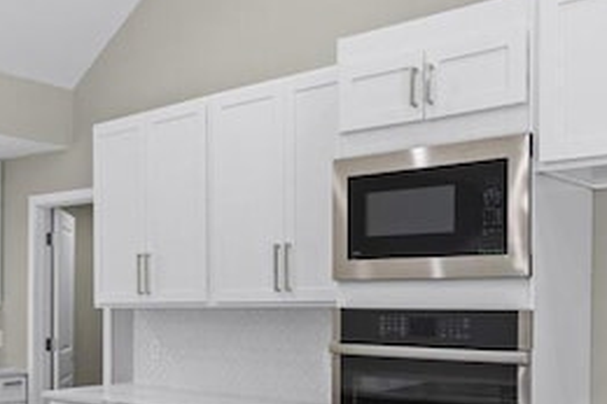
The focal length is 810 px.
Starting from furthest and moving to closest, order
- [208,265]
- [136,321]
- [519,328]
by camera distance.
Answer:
1. [136,321]
2. [208,265]
3. [519,328]

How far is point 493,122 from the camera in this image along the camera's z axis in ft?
8.85

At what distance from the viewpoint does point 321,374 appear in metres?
3.74

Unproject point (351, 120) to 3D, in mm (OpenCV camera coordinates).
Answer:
(155, -280, 2958)

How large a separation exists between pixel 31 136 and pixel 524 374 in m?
3.49

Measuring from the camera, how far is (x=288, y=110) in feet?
11.6

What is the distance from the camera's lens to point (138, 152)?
13.4 feet

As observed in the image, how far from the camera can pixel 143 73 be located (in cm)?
478

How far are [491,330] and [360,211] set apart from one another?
24.3 inches

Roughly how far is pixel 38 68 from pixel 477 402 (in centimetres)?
351

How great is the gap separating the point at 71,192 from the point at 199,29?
1.40 m

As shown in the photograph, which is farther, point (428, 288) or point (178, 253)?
point (178, 253)

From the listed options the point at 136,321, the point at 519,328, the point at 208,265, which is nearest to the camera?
the point at 519,328

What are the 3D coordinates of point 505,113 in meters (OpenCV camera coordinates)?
(0.60, -0.26, 2.68)

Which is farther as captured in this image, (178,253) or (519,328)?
(178,253)

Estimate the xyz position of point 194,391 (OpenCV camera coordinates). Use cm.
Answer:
(-58, 101, 420)

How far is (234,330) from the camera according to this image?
4.08 m

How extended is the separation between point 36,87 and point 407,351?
3.28m

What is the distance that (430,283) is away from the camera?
8.98 ft

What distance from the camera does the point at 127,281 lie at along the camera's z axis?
410cm

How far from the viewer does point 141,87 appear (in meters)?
4.78

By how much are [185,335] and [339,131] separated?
1.78 meters

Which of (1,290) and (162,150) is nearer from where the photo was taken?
(162,150)
